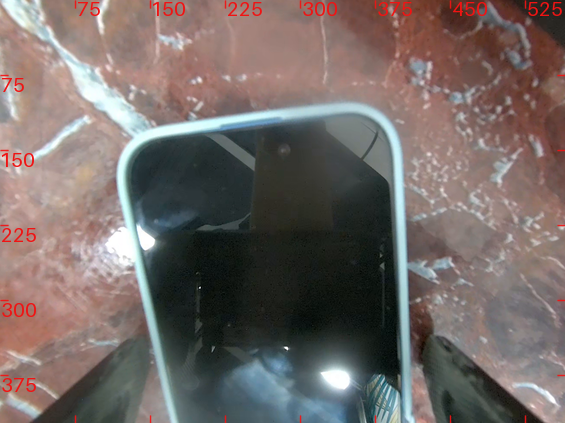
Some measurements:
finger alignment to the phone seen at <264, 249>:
0.6 cm left, then 3.2 cm up.
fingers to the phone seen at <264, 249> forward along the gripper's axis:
0.8 cm.
